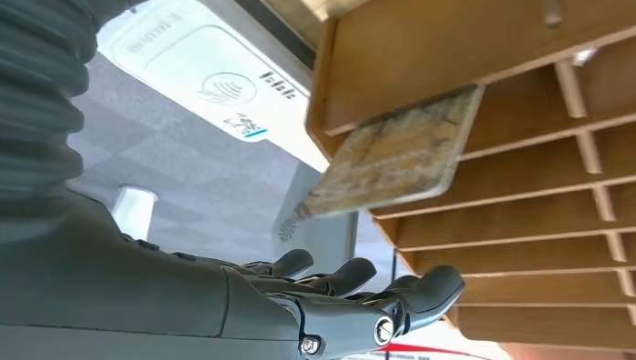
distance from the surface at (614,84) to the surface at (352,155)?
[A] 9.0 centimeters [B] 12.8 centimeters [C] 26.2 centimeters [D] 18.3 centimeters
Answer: [A]
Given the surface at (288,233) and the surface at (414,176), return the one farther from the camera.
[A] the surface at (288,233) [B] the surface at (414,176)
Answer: [A]
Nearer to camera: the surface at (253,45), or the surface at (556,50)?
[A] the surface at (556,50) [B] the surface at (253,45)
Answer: [A]
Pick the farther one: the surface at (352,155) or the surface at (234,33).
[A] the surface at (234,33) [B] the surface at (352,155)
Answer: [A]
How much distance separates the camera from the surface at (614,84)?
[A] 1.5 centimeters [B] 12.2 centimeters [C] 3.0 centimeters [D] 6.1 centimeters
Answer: [B]
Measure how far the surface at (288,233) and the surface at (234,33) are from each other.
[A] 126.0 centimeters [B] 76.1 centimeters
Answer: [A]
